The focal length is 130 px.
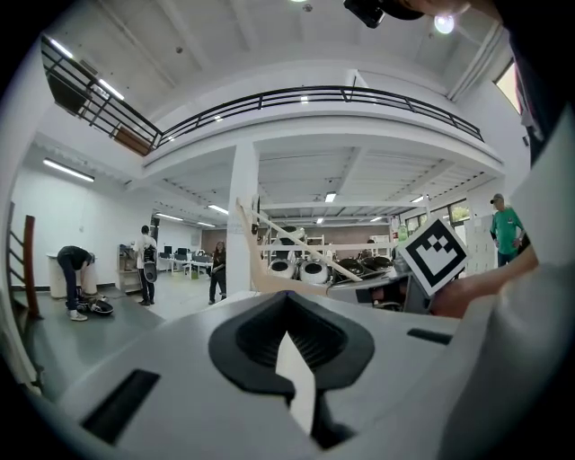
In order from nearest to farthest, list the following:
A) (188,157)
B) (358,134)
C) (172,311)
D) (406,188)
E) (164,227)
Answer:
1. (358,134)
2. (188,157)
3. (172,311)
4. (406,188)
5. (164,227)

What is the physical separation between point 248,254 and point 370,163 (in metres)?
2.58

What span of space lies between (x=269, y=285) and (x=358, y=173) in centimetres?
304.3

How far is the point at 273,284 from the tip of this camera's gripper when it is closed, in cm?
17.4

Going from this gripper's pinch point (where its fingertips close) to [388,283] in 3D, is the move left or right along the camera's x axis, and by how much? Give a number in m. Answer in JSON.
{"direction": "right", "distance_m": 0.108}

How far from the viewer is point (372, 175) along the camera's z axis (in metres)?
2.58

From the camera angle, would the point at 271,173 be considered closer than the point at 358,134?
No

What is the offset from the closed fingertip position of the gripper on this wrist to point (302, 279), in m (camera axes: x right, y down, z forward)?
(0.144, 0.462, 1.201)

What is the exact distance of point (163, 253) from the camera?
418.1cm

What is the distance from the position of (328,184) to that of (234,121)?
7.933 ft

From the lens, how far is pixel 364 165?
88.75 inches

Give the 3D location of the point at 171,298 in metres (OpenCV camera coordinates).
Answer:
(-2.938, 1.776, 2.582)

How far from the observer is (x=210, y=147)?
59.09 inches

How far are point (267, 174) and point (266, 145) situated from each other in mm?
1213

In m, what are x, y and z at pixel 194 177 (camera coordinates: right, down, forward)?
(-2.006, -1.116, 2.501)

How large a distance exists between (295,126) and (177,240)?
5441 millimetres

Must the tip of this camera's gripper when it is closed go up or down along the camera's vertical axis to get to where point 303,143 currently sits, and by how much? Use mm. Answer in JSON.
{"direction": "up", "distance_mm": 1096}

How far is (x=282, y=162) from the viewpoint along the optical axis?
2.27 metres

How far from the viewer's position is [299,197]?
3873 mm

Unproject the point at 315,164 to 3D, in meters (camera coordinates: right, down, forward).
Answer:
(0.530, -1.189, 2.347)

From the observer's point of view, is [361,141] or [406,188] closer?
[361,141]

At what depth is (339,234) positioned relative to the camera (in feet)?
14.77

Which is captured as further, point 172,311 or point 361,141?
point 172,311

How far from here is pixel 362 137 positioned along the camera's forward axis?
1317 mm

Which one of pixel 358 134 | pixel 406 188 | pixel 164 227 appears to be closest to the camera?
pixel 358 134

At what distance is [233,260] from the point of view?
1244mm

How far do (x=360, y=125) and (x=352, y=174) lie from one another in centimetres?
109.2
